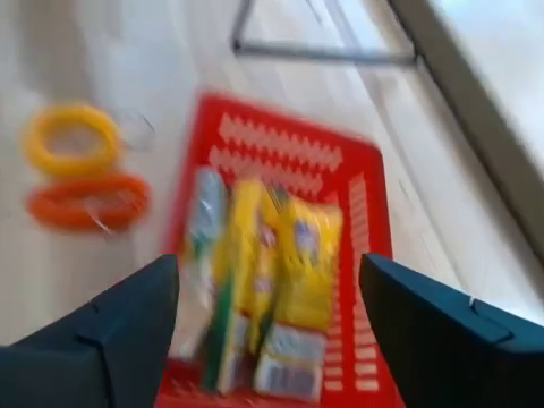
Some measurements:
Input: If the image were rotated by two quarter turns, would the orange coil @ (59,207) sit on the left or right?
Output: Right.
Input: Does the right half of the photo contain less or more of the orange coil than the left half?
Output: Less.
